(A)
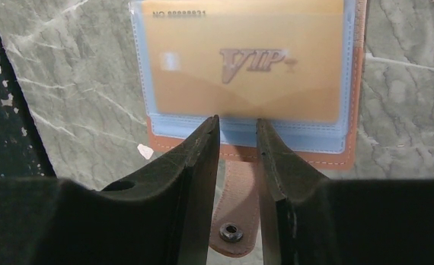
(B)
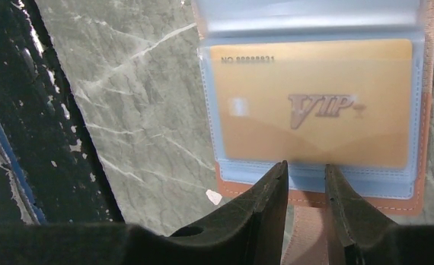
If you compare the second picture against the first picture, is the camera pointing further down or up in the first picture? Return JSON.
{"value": "down"}
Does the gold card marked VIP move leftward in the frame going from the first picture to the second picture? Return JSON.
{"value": "no"}
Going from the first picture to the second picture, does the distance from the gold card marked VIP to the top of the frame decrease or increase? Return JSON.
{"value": "increase"}
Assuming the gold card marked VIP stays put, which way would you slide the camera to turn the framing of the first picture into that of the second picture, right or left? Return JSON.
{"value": "left"}
